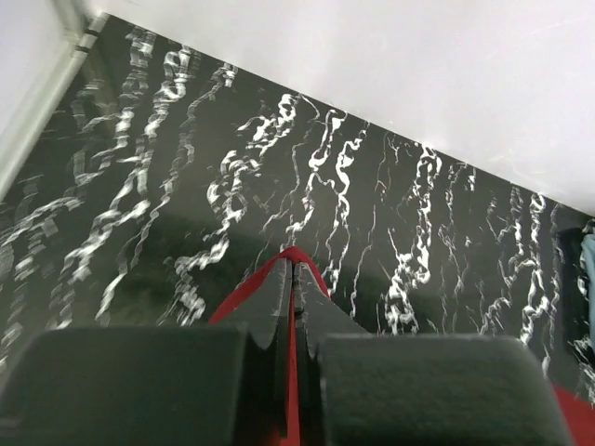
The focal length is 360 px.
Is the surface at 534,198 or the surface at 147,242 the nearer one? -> The surface at 147,242.
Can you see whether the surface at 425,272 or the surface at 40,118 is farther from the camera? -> The surface at 425,272.
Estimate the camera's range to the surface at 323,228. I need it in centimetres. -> 49.2 centimeters.
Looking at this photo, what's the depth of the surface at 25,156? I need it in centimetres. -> 41.4 centimeters.
